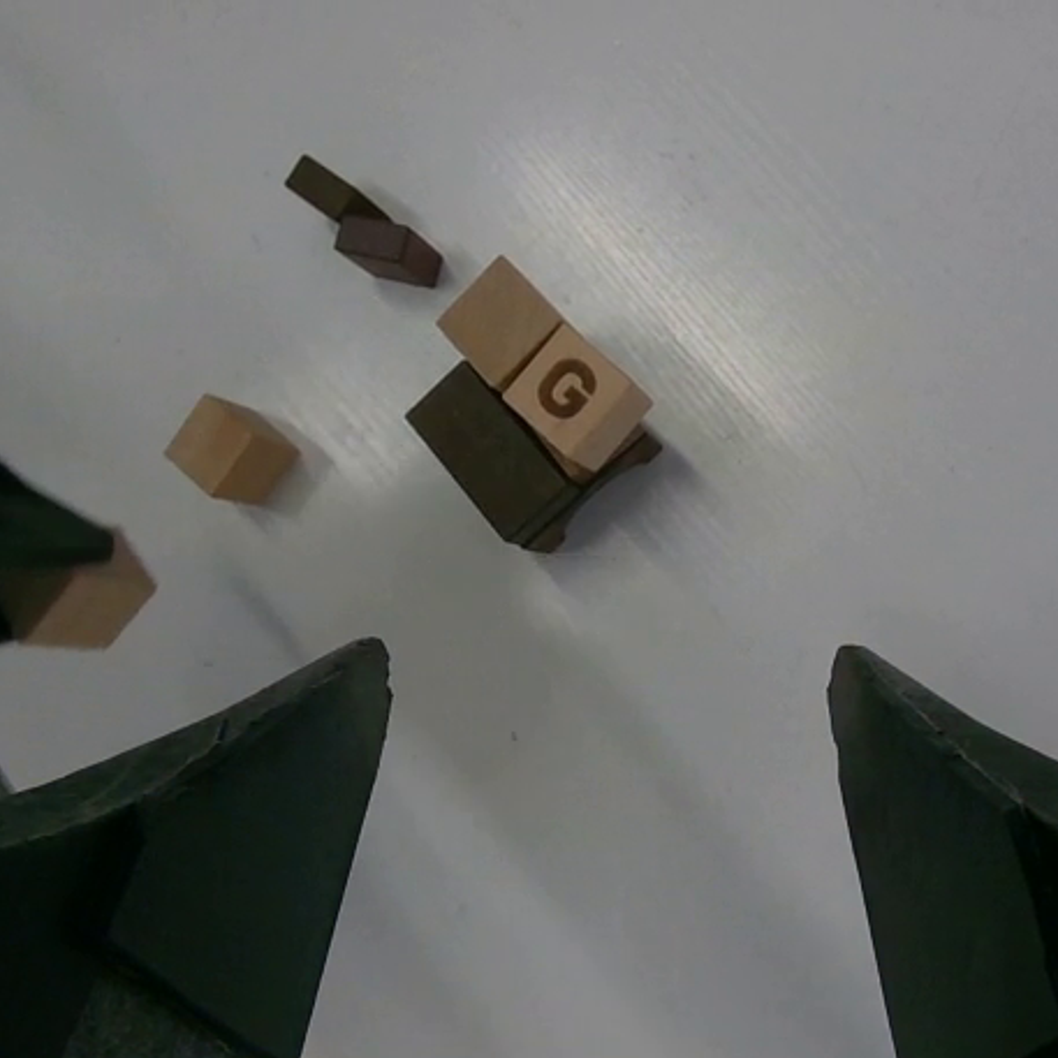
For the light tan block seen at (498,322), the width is 1 inch.
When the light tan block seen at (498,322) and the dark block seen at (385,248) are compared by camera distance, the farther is the dark block.
